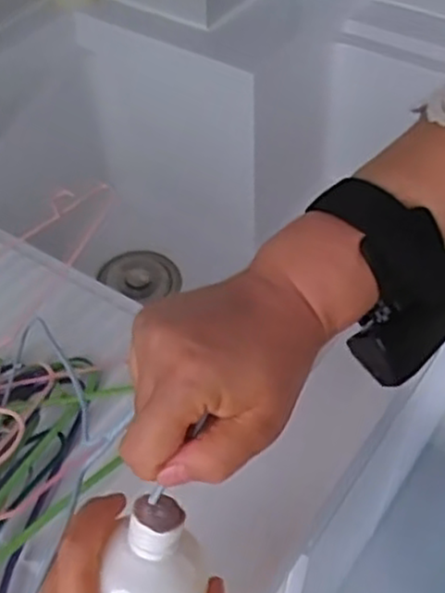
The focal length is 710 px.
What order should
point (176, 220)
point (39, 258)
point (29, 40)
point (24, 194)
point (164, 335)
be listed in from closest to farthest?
1. point (164, 335)
2. point (39, 258)
3. point (24, 194)
4. point (29, 40)
5. point (176, 220)

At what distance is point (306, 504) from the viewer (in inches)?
56.79

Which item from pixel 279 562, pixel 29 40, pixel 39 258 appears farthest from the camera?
pixel 279 562

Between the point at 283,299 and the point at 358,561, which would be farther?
the point at 358,561

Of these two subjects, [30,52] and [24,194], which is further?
[30,52]

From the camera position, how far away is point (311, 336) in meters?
0.321

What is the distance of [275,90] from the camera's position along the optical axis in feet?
3.069

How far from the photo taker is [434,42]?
0.905 metres

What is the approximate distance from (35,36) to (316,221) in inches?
27.54

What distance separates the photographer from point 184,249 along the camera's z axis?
1.010m

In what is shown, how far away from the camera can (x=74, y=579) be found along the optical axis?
11.46 inches

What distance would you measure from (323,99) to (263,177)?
0.129 m

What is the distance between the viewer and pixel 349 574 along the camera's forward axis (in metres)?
1.424

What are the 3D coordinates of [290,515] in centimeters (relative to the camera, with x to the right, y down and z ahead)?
(13.4, 43.6, 143.8)

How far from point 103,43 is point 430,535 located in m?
1.140

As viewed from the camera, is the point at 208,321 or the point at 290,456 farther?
the point at 290,456

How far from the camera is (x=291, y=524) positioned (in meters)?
1.432

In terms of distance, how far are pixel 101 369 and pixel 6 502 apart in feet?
0.427

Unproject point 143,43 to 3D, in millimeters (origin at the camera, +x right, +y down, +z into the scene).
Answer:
(-98, -316, 867)

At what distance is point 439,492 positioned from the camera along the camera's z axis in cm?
147.5

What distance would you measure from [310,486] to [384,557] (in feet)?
0.654

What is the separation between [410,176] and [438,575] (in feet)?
4.318

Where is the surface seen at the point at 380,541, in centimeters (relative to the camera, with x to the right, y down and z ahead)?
(31.2, 48.7, 145.4)
